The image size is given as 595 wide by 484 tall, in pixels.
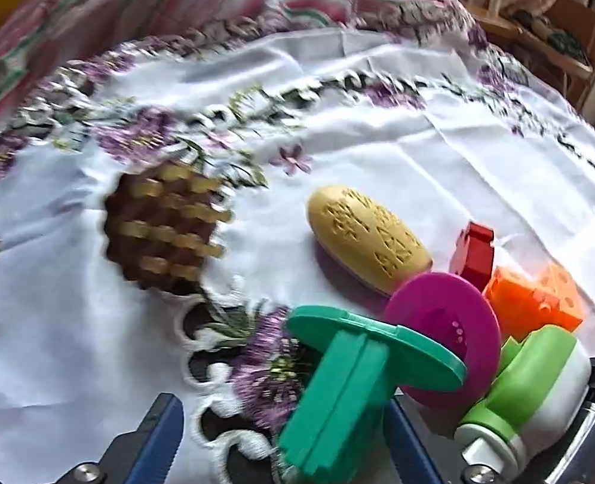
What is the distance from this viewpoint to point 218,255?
170 mm

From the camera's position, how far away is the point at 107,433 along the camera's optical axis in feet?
0.39

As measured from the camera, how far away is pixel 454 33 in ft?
1.38

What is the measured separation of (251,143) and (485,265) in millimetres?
172

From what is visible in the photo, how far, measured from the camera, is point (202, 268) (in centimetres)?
18.1

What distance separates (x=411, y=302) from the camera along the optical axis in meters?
0.14

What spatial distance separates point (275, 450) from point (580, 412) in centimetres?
12.4

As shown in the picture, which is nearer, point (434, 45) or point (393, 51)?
point (393, 51)

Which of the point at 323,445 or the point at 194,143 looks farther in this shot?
the point at 194,143

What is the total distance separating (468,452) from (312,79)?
0.32 meters

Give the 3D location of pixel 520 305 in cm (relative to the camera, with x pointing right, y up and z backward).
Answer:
(11.6, -2.8, -16.3)

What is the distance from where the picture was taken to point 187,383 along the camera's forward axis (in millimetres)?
140

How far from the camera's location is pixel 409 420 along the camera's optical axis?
90 millimetres

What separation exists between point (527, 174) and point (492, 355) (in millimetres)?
227

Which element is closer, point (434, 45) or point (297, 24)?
point (297, 24)

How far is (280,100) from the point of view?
0.968 feet

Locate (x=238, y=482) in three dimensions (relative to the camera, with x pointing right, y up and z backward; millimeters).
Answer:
(-22, -89, -114)

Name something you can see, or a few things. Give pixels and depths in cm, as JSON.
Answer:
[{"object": "brown spiked disc", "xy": [160, 231], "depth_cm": 14.6}, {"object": "orange cube block", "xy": [536, 297], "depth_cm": 16.2}, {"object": "green-and-white bottle", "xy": [524, 392], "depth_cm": 10.1}, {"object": "yellow egg", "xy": [366, 237], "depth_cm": 17.5}, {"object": "red block", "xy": [474, 252], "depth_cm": 16.7}]
